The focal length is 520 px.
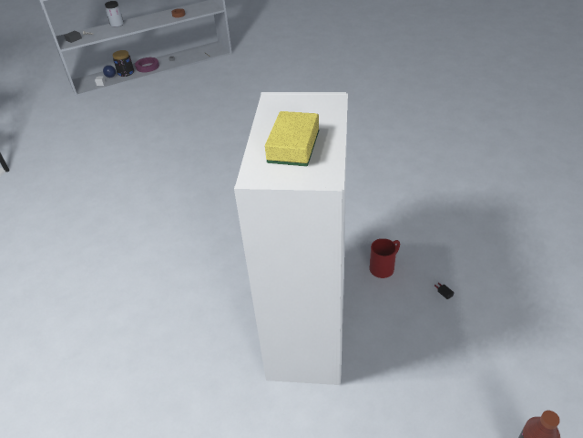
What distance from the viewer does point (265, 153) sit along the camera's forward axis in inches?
35.72

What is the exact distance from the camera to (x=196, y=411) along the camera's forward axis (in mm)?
1189

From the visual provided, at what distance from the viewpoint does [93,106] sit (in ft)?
7.388

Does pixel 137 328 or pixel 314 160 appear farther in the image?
pixel 137 328

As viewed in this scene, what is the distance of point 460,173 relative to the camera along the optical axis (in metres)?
1.771

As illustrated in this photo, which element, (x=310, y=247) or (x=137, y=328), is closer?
(x=310, y=247)

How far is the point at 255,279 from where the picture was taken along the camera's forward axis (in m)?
0.988

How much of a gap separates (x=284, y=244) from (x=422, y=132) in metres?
1.224

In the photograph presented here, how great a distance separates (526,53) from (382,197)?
1255mm

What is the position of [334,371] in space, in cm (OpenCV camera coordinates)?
(9.8, 34.7, 118.0)

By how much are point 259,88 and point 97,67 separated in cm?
84.8

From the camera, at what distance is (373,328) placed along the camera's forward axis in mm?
1328

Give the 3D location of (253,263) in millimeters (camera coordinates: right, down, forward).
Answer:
(-70, 81, 957)

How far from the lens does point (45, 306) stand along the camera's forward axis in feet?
4.732

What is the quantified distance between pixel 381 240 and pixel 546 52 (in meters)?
1.558

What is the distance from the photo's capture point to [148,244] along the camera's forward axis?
1.602 meters

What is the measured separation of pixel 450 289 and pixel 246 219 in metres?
0.731

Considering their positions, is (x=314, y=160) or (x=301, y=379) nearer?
(x=314, y=160)

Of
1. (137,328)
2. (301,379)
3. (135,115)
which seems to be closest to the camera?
(301,379)

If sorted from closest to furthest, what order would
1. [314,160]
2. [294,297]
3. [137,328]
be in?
[314,160]
[294,297]
[137,328]

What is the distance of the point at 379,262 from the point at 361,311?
0.471 feet

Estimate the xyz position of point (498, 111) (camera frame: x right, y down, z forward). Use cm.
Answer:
(81.5, -42.1, 204.4)

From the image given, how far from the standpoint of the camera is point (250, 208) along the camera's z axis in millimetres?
865
